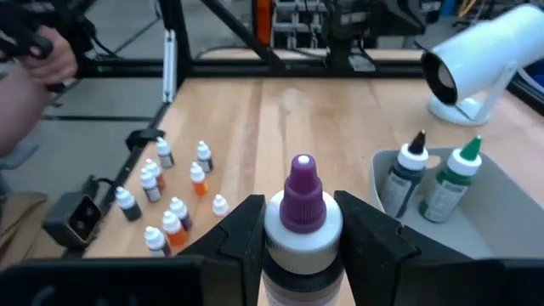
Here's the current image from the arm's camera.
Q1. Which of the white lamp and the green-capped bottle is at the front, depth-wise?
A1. The green-capped bottle, by the look of it.

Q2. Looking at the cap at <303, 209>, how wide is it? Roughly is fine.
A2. Close to 11 mm.

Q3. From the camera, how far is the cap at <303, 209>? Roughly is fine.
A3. It's roughly 81 mm from the lens.

